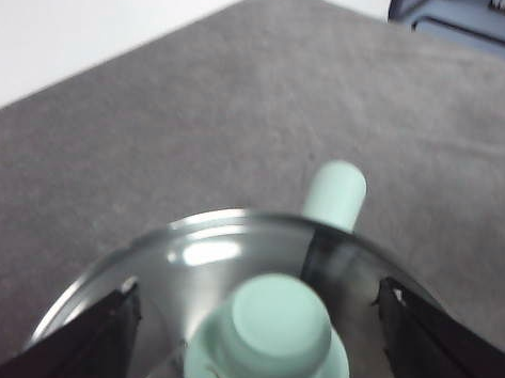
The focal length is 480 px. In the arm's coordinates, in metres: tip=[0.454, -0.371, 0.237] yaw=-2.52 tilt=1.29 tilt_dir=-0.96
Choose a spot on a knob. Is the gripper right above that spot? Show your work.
Knob: pixel (268, 350)
Going straight down, the gripper lands at: (262, 332)
Error right in the image ≈ 0.001 m
Error up in the image ≈ -0.003 m
Image right, in the arm's axes = (cos(yaw), sin(yaw)) = (cos(-2.52), sin(-2.52)) = (-0.813, -0.582)
Image up, in the arm's axes = (-sin(yaw), cos(yaw)) = (0.582, -0.813)
Move = error right × image right + error up × image up = 0.001 × (-0.813, -0.582) + (-0.003) × (0.582, -0.813) = (-0.003, 0.002) m
Goal = tip + move = (0.454, -0.371) + (-0.003, 0.002) = (0.451, -0.369) m
Length of the move = √((-0.003)² + 0.002²) = 0.004 m
Lined up (within 0.02 m)? 0.004 < 0.02, so yes
